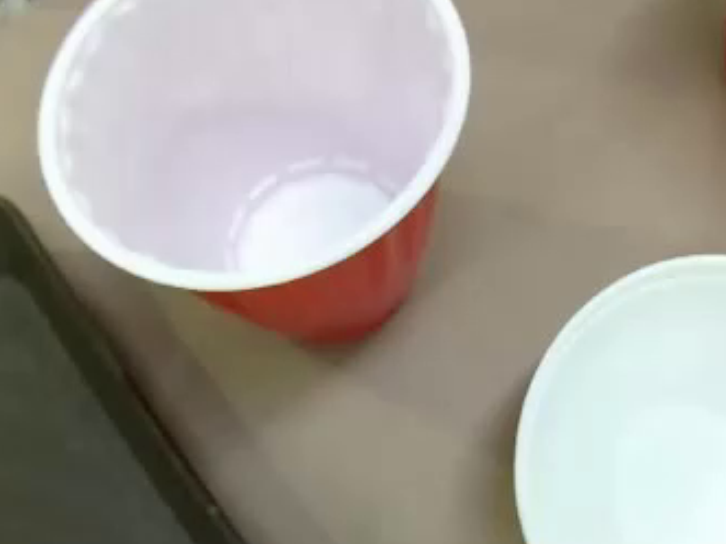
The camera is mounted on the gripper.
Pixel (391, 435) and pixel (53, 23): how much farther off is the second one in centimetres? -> by 5.9 cm
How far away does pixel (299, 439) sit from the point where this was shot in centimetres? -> It's about 23.6 cm away.
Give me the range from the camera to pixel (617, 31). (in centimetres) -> Looks like 30.0 cm.
